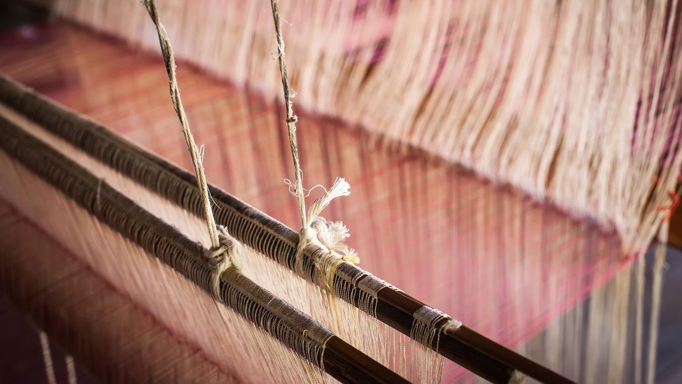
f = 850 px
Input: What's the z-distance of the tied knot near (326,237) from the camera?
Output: 479mm
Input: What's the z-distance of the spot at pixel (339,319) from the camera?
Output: 474mm
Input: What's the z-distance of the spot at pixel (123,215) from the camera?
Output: 544mm
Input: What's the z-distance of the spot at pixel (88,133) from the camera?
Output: 625mm
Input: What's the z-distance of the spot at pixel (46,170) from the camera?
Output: 608mm
